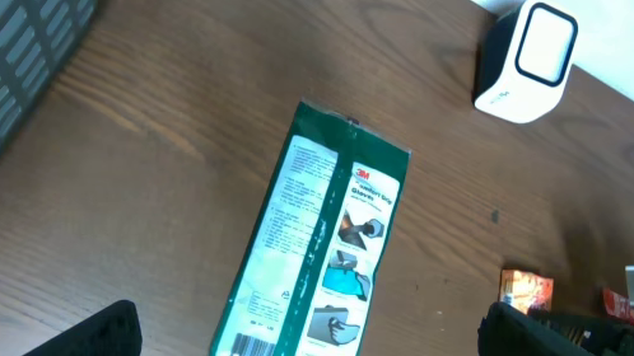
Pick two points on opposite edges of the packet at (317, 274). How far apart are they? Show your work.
Actual size ~ 13.0 cm
Endpoints: (247, 252), (372, 293)
Size in the image = sqrt((372 - 247)**2 + (293 - 252)**2) = 132 px
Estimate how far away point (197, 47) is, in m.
0.417
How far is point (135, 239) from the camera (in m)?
0.362
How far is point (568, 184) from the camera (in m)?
0.544
